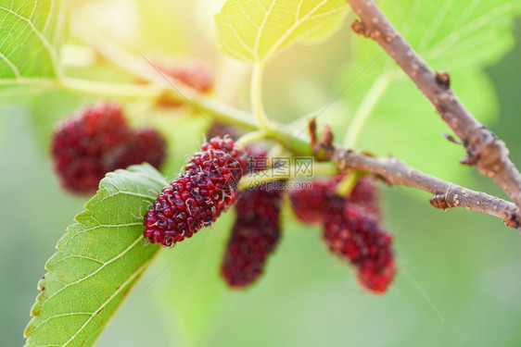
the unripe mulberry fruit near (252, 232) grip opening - 1 cm
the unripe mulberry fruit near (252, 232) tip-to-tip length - 3 cm
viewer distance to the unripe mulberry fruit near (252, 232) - 16 cm
